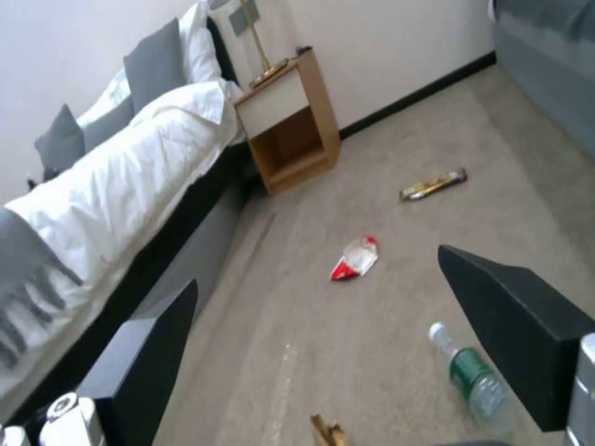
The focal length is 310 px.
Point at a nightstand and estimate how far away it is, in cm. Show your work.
Pixel: (286, 115)
Edges: (247, 138), (332, 108)
Size in pixels = sqrt((332 - 247)^2 + (138 - 108)^2) = 90 px
Real size: about 48.0 cm
Distance from the camera = focal length * real size / size in pixels = 310 * 48.0 / 90 = 165.3 cm
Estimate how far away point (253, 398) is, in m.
0.733
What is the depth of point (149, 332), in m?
0.095
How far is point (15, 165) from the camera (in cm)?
239.2
